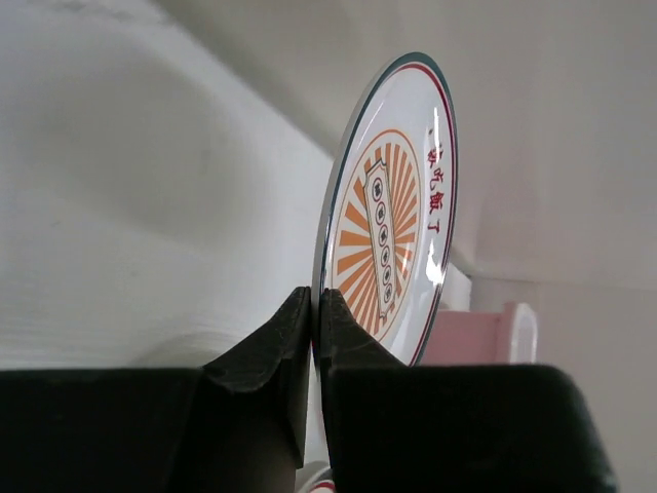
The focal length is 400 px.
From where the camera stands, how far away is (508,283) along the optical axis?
945 mm

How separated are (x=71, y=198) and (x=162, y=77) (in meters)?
0.085

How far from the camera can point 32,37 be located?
0.550 feet

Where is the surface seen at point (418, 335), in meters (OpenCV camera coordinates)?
(0.055, 0.053, 0.254)

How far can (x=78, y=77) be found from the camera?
18.3 cm

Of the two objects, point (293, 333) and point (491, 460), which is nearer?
point (491, 460)

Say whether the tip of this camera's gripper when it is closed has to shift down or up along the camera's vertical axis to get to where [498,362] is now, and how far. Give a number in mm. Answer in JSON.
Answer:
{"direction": "down", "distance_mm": 116}

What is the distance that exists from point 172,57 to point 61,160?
0.089 m

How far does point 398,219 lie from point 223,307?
0.135 meters

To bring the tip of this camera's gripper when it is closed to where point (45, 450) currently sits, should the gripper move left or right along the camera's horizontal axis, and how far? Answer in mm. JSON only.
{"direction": "left", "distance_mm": 16}

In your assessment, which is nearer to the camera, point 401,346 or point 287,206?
point 401,346

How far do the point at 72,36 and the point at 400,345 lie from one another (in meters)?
0.229

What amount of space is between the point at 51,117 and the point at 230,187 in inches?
4.30

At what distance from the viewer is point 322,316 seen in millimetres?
114

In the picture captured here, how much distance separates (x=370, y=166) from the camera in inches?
6.43

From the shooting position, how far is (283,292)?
32.4cm

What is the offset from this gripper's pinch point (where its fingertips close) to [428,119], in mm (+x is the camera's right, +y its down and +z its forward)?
(54, -82, 49)

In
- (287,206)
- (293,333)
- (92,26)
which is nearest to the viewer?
(293,333)

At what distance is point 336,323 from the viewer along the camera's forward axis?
0.344 ft

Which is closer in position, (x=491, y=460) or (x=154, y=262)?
(x=491, y=460)

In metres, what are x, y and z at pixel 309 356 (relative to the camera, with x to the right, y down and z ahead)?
(-0.007, 0.033, 0.127)

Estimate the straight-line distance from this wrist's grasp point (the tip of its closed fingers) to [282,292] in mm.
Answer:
177

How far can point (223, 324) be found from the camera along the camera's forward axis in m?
0.268

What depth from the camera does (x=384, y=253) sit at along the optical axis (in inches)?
7.70

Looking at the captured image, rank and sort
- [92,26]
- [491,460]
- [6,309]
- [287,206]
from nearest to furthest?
[491,460] < [6,309] < [92,26] < [287,206]

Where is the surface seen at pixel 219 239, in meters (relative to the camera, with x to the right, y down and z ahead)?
(-0.073, -0.008, 0.261)

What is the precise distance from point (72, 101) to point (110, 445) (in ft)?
0.658
